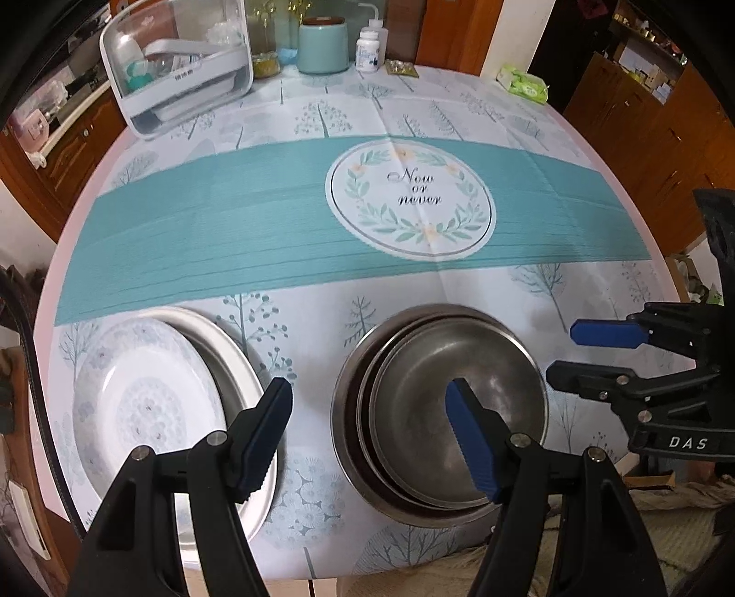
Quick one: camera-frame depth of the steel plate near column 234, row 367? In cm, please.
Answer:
Looks like 19.1 centimetres.
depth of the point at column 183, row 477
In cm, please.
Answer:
It's roughly 5.9 centimetres from the lens.
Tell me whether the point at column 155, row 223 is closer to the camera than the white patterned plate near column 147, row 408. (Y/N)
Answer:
N
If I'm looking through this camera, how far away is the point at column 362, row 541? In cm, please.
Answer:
Somewhere near 16.5 centimetres.
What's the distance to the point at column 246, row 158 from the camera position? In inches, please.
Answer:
About 12.1 inches.
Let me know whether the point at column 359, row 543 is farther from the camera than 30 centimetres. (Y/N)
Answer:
N
